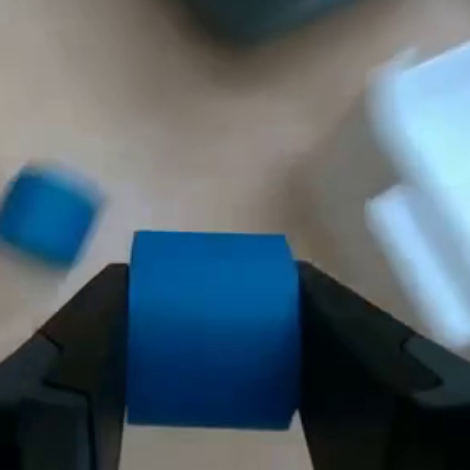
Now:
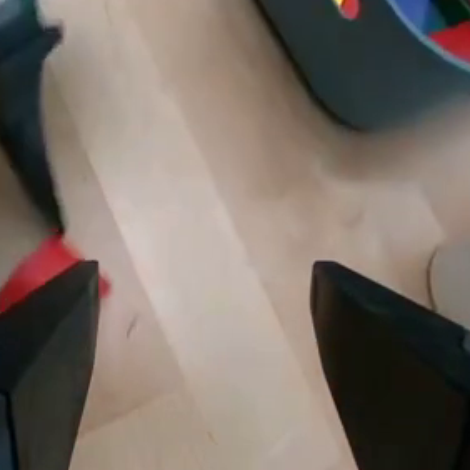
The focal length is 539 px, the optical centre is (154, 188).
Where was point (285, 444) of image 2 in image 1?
hidden
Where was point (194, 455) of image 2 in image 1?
hidden
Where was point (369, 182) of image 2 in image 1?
[243, 88]
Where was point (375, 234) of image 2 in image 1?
[250, 135]
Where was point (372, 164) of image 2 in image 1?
[247, 70]
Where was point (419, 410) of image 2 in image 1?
on the gripper
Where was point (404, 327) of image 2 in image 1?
on the gripper
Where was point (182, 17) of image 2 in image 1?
out of view
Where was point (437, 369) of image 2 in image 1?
on the gripper
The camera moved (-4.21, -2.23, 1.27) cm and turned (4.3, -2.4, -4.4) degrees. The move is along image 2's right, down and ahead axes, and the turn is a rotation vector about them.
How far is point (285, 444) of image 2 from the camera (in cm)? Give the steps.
In image 1: hidden, so can't triangulate
Depth: about 20.4 cm
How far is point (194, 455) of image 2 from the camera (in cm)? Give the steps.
In image 1: hidden, so can't triangulate
Depth: about 19.7 cm
